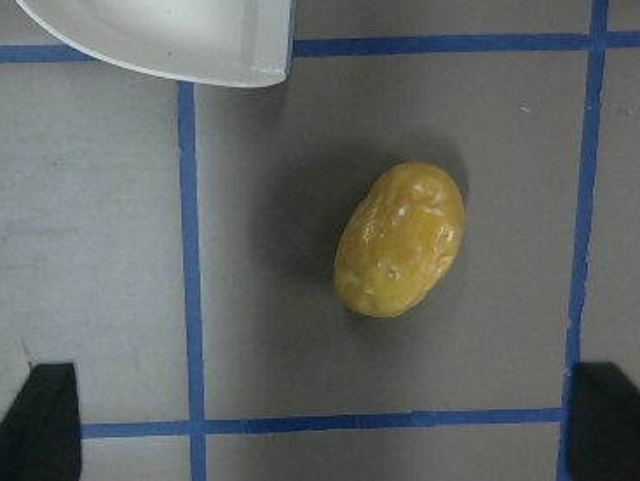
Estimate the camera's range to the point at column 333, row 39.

18.7 in

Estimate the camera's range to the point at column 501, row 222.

19.8 in

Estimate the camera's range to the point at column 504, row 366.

20.4 in

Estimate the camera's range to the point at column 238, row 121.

18.7 in

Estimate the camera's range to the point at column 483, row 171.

19.6 in

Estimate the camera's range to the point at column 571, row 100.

19.5 in

